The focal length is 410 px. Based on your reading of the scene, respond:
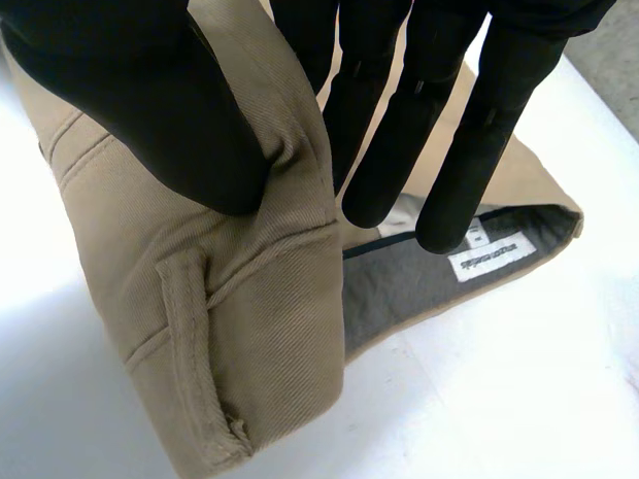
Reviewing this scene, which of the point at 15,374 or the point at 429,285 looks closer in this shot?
the point at 15,374

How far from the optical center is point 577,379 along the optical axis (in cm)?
25.3

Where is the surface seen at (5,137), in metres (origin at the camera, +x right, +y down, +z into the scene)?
(-0.144, -0.047, 0.182)

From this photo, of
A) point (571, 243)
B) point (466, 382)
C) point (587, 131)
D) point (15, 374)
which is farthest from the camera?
point (587, 131)

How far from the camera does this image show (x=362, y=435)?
195 mm

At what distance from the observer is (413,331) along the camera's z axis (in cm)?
22.1

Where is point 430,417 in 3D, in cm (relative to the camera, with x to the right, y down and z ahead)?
(5.7, 9.1, 20.8)

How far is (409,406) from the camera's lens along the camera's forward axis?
0.207 meters

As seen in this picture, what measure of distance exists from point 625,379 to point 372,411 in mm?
192

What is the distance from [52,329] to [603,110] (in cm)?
65.3

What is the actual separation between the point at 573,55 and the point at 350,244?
569mm

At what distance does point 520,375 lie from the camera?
236 mm

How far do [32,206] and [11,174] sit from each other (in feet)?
0.058

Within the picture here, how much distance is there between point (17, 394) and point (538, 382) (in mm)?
261

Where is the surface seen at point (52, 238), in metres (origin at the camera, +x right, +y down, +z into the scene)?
(-0.118, 0.000, 0.175)

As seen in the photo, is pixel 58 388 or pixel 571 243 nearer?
pixel 58 388

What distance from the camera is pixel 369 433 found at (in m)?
0.196

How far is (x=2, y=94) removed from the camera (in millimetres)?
187

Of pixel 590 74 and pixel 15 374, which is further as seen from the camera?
pixel 590 74

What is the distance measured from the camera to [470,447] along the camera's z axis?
0.210 m

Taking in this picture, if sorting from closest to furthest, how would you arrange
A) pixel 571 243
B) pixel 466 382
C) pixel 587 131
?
pixel 466 382 < pixel 571 243 < pixel 587 131

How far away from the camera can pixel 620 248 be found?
0.356 meters

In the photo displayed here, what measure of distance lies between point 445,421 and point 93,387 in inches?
6.60
